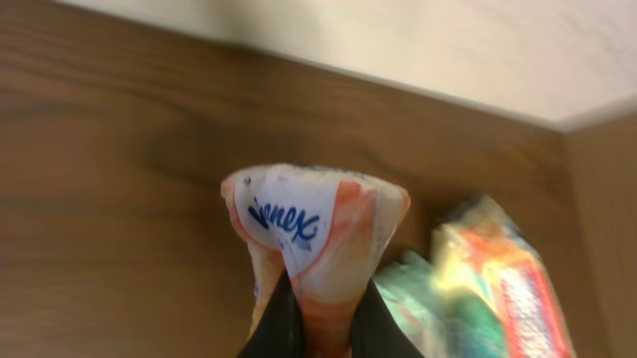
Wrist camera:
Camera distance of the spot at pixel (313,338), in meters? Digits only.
0.062

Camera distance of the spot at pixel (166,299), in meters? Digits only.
0.188

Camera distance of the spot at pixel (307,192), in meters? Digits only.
0.075

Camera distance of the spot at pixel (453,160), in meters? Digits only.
0.344

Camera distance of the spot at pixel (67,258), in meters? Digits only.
0.170

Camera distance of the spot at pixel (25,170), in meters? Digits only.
0.169

